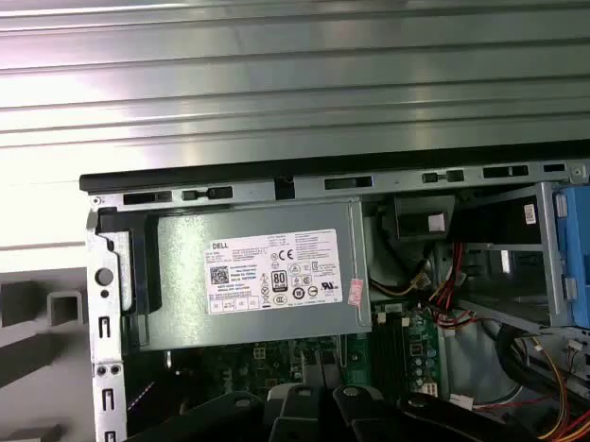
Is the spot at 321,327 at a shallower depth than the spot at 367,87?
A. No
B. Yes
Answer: B
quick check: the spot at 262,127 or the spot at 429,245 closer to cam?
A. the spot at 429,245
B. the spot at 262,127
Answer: A
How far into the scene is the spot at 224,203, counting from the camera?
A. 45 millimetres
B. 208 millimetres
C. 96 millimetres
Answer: B
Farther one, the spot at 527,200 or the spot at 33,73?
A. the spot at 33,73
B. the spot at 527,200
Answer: A
